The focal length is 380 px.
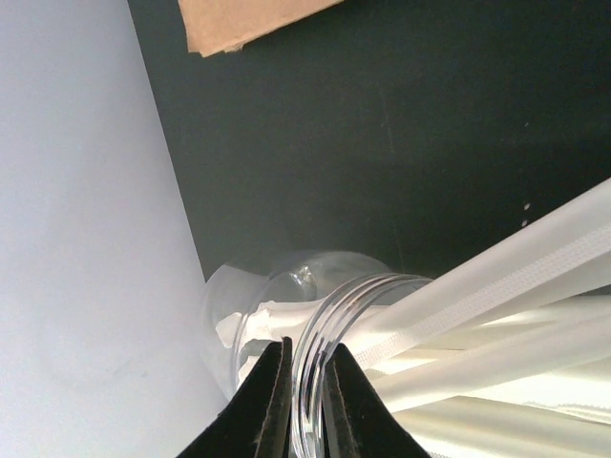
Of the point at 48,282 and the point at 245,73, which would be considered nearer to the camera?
the point at 245,73

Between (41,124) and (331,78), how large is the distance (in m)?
0.264

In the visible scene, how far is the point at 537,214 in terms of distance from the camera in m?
0.116

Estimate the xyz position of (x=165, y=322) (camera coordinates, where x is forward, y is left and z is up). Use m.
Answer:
(0.406, 0.153, -0.100)

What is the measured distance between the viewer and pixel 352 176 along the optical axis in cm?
16.6

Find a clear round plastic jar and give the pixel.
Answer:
(329, 297)

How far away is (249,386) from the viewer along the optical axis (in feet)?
0.219

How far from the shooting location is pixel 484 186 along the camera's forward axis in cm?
12.5

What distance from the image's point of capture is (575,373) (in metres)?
0.109

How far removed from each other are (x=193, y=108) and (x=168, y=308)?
0.791ft

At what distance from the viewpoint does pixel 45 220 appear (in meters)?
0.310

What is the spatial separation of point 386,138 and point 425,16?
43 millimetres

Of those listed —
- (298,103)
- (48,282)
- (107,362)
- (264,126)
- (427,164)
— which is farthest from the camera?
(107,362)

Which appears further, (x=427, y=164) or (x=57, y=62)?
(x=57, y=62)

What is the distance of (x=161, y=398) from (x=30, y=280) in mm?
197

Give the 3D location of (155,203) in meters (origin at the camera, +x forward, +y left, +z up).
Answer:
(0.371, 0.151, 0.028)

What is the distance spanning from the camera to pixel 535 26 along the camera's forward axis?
0.099 m

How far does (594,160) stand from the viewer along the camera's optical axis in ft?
0.328
